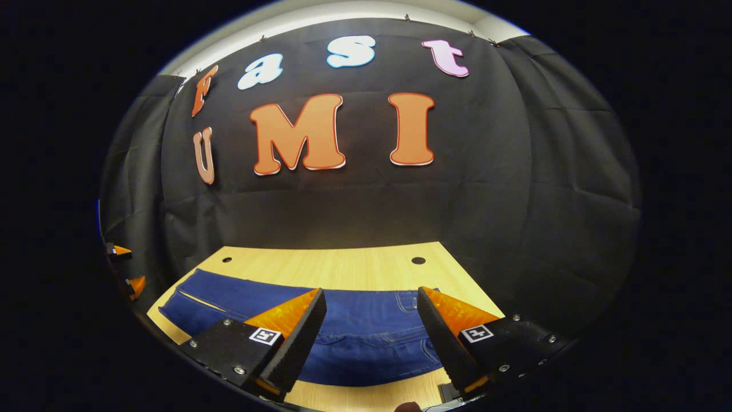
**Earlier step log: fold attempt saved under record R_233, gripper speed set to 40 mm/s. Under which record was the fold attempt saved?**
The fold attempt was saved under record R_233.

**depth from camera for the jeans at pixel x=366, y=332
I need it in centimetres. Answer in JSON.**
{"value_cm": 29.9}

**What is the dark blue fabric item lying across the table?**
It is a pair of jeans.

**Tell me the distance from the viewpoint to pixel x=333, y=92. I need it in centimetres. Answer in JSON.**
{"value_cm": 46.2}

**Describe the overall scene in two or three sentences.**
A fisheye view shows a two-fingered gripper with orange and black fingers over a light wooden table with a pair of dark blue jeans laid across it. Behind the table hangs a black cloth backdrop with colourful letters spelling "Fast UMI". The edges of the image are black around the round lens view.

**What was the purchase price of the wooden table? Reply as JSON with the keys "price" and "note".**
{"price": null, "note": "The price of the table can't be told from the photo."}

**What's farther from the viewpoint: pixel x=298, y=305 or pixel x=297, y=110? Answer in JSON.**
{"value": "pixel x=297, y=110"}

